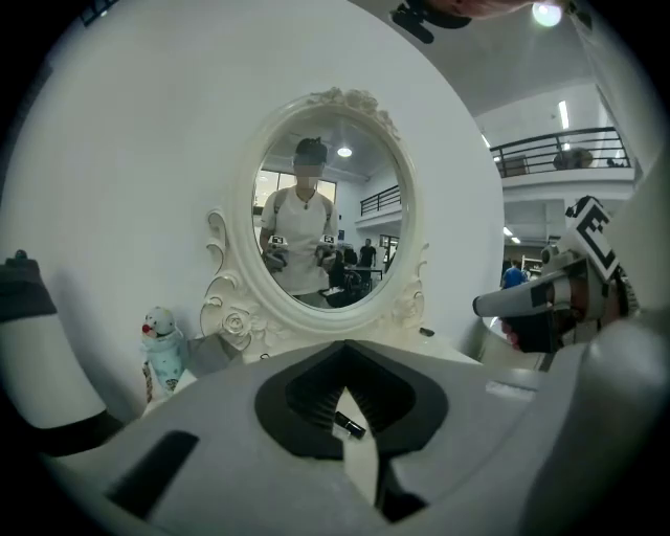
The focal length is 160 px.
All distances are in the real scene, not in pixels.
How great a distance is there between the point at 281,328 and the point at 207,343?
167mm

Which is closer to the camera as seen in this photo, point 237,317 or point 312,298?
point 237,317

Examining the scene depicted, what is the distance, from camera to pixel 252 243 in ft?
1.02

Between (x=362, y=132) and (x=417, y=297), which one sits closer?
(x=362, y=132)

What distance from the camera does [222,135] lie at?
0.24 metres

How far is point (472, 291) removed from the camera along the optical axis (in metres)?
0.76

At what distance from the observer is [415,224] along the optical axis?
47.1 centimetres

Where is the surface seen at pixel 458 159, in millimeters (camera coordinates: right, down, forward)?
(586, -527, 590)

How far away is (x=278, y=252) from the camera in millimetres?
359

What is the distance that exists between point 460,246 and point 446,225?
0.519ft

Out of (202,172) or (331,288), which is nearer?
(202,172)

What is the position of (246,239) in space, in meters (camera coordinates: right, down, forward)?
(-0.192, -0.055, 0.297)

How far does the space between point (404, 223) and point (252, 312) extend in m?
0.51

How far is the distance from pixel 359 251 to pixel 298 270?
185mm

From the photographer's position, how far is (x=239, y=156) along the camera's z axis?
0.26m

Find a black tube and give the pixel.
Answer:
[350, 424]

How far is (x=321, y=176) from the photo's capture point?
0.39 m

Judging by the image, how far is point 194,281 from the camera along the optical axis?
263mm
